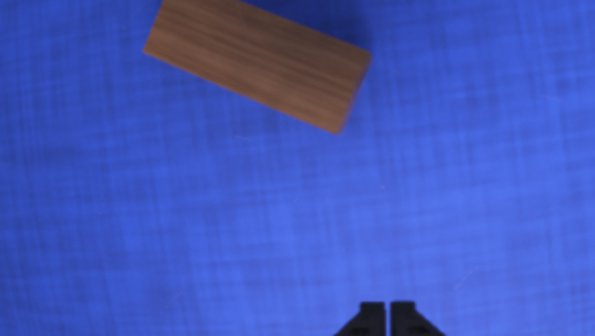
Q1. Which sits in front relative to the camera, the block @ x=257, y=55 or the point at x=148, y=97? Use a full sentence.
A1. Of the point at x=148, y=97 and the block @ x=257, y=55, the one nearer the lens is the block @ x=257, y=55.

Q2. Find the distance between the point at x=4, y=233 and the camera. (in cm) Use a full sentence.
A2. The distance between the lens and the point at x=4, y=233 is 30.8 cm.

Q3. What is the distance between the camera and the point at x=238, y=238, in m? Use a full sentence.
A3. Relative to the camera, the point at x=238, y=238 sits at a depth of 0.280 m.

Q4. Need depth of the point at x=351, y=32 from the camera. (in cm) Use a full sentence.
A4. The estimated depth of the point at x=351, y=32 from the camera is 26.0 cm.

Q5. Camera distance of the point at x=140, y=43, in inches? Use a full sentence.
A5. Seen from the camera, the point at x=140, y=43 lies at a depth of 11.0 in.

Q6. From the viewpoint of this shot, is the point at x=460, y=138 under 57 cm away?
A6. Yes

